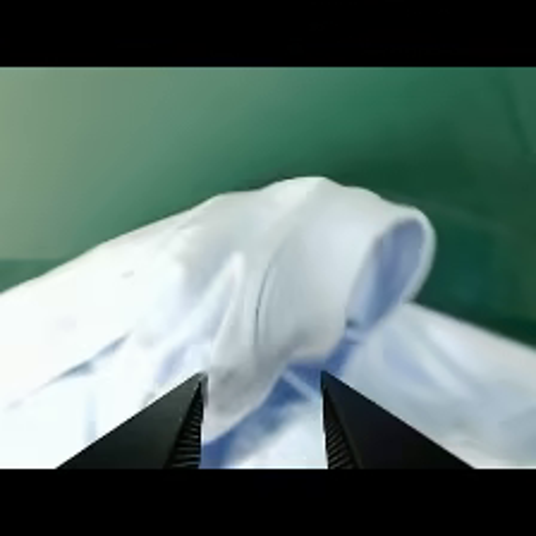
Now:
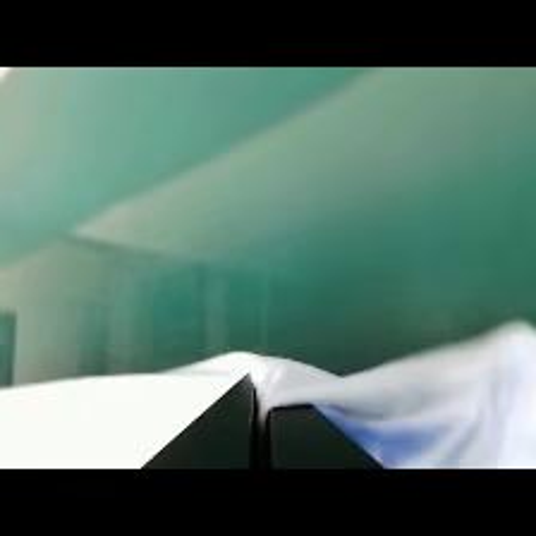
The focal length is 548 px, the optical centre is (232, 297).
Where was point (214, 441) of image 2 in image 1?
on the gripper
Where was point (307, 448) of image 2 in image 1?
on the gripper
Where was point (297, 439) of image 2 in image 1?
on the gripper
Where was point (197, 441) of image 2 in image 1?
on the gripper
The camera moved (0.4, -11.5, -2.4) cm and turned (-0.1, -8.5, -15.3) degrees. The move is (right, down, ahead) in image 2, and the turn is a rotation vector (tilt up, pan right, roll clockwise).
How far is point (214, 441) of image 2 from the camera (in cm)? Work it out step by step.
Match in image 1: it moves with the camera, so can't triangulate
Depth ≈ 14.0 cm
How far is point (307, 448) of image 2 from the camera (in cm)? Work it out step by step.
Match in image 1: it moves with the camera, so can't triangulate
Depth ≈ 13.4 cm
